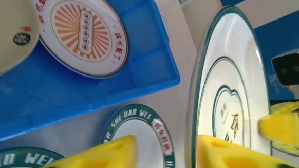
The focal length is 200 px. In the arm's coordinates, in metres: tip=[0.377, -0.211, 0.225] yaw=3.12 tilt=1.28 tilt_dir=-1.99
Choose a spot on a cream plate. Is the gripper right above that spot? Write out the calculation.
Cream plate: at (11, 34)
Spot straight below the gripper: (166, 145)
Offset right in the picture ≈ -0.058 m
Offset up in the picture ≈ 0.139 m
Picture right, in the arm's axes = (cos(yaw), sin(yaw)) = (cos(3.12), sin(3.12)) = (-1.000, 0.022)
Picture up, in the arm's axes = (-sin(yaw), cos(yaw)) = (-0.022, -1.000)
Move = offset right * picture right + offset up * picture up = -0.058 * (-1.000, 0.022) + 0.139 * (-0.022, -1.000) = (0.055, -0.140) m
New position = tip + move = (0.377, -0.211) + (0.055, -0.140) = (0.432, -0.351) m
Length of the move = sqrt(0.055^2 + (-0.140)^2) = 0.150 m
Lined up (within 0.02 m)? 0.150 >= 0.02, so no
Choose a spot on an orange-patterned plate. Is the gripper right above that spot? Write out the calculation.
Orange-patterned plate: at (80, 26)
Spot straight below the gripper: (166, 145)
Offset right in the picture ≈ 0.016 m (measured parallel to the ground, though from here the point appears left of the landing spot)
Offset up in the picture ≈ 0.224 m
Picture right, in the arm's axes = (cos(yaw), sin(yaw)) = (cos(3.12), sin(3.12)) = (-1.000, 0.022)
Picture up, in the arm's axes = (-sin(yaw), cos(yaw)) = (-0.022, -1.000)
Move = offset right * picture right + offset up * picture up = 0.016 * (-1.000, 0.022) + 0.224 * (-0.022, -1.000) = (-0.021, -0.224) m
New position = tip + move = (0.377, -0.211) + (-0.021, -0.224) = (0.356, -0.435) m
Length of the move = sqrt((-0.021)^2 + (-0.224)^2) = 0.225 m
Lined up (within 0.02 m)? 0.225 >= 0.02, so no
